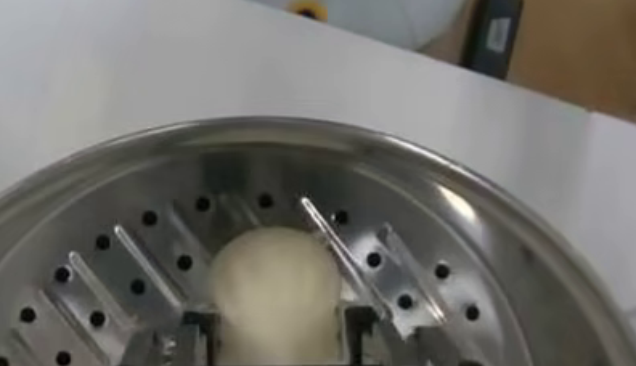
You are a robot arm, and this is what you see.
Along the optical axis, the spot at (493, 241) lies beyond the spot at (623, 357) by 0.041 m.
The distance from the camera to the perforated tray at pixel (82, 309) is 0.219 m.
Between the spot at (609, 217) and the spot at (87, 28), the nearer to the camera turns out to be the spot at (87, 28).
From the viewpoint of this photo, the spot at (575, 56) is 1.298 m away.
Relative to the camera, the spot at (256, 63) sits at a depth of 0.380 m.
